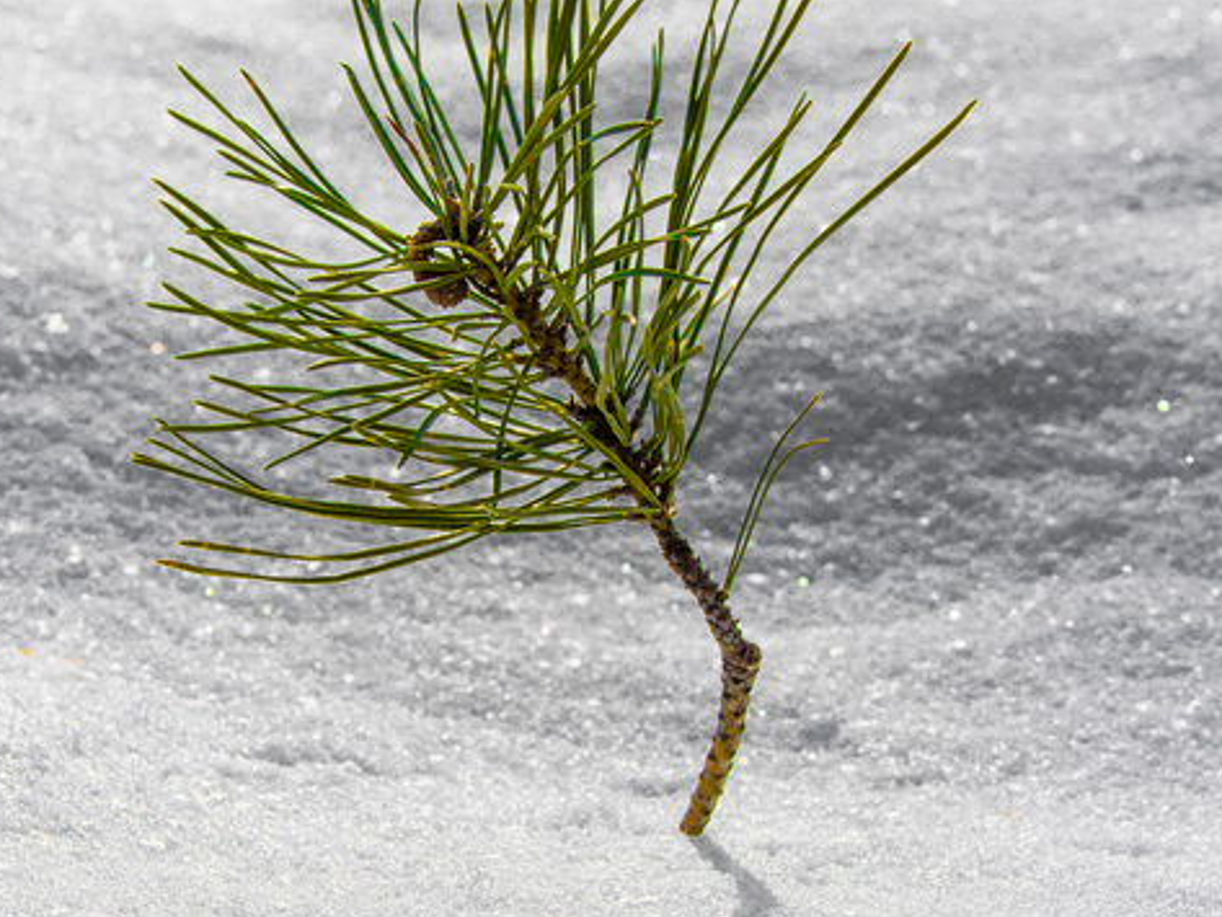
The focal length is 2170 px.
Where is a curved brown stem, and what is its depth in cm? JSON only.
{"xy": [662, 530], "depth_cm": 26.3}
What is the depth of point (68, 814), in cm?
27.8
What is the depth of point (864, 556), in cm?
34.8
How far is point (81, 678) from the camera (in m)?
0.313
